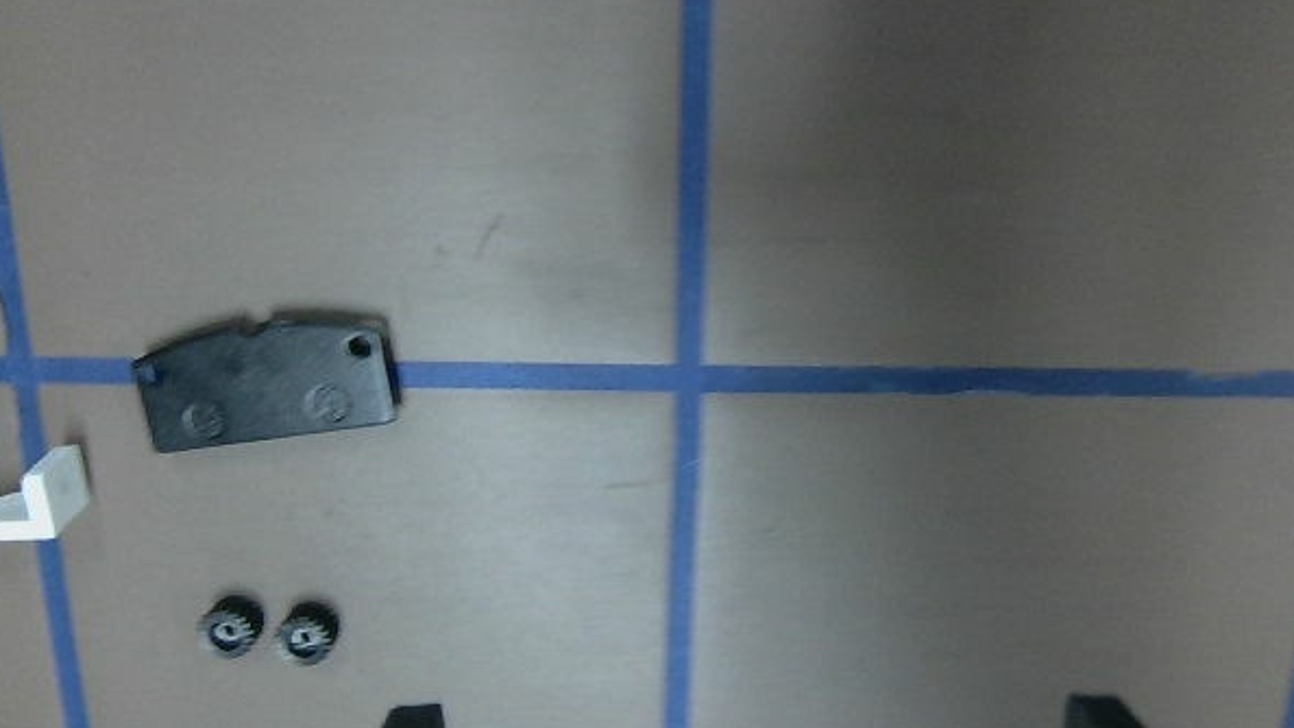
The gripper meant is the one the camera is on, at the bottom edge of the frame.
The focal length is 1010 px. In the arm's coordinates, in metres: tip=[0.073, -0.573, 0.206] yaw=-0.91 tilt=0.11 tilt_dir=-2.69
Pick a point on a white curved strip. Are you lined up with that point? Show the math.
White curved strip: at (51, 498)
Going straight down, the gripper lands at: (721, 395)
Error right in the image ~ -0.237 m
Error up in the image ~ -0.030 m
Image right, in the arm's axes = (cos(yaw), sin(yaw)) = (cos(-0.91), sin(-0.91)) = (0.614, -0.790)
Image up, in the arm's axes = (-sin(yaw), cos(yaw)) = (0.790, 0.614)
Move = error right * image right + error up * image up = -0.237 * (0.614, -0.790) + (-0.030) * (0.790, 0.614) = (-0.169, 0.169) m
Target = tip + move = (0.073, -0.573) + (-0.169, 0.169) = (-0.096, -0.404) m
Distance to move = sqrt((-0.169)**2 + 0.169**2) = 0.239 m
Lined up (within 0.02 m)? 0.239 >= 0.02, so no
